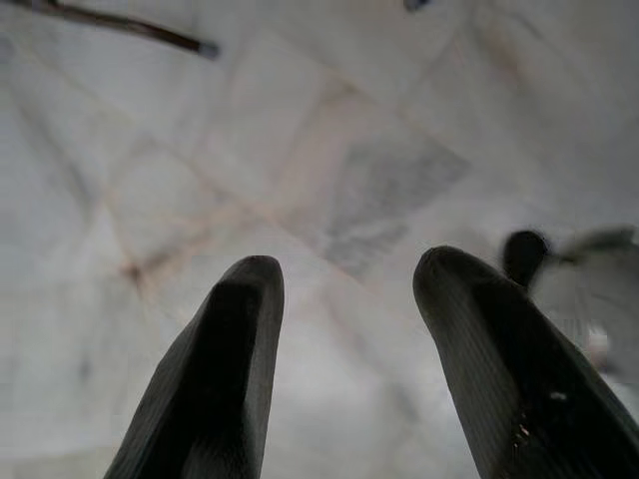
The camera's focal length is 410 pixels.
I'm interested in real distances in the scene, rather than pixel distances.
Straight-line distance, the spot at pixel column 104, row 252 to the spot at pixel column 32, row 305?
0.209 m.
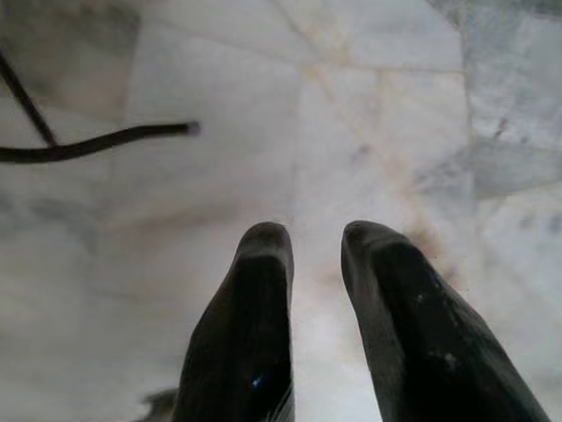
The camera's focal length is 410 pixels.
Straight-line distance, the spot at pixel column 238, row 108 to the spot at pixel column 103, row 89?
0.286 m.
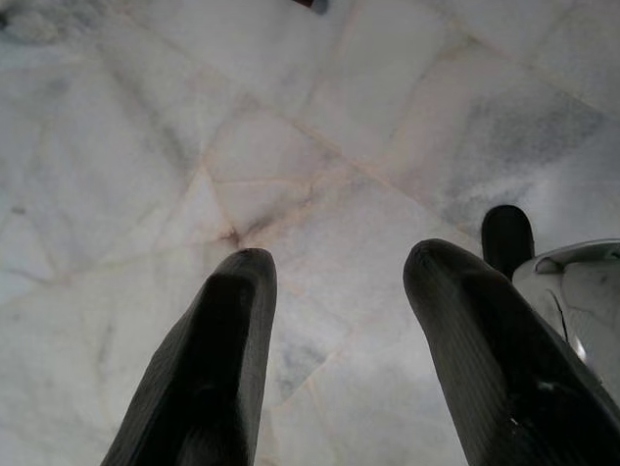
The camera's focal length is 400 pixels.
Straight-line distance, the spot at pixel column 551, row 284 to the spot at pixel column 265, row 227?
0.497 m.
